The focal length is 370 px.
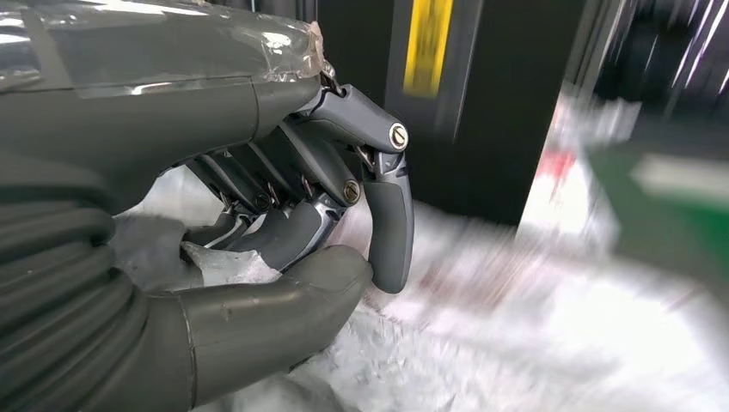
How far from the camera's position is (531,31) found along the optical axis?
200 millimetres

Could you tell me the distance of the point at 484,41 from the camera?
20.9 centimetres

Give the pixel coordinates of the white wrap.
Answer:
(215,262)

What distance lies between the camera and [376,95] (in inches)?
9.50
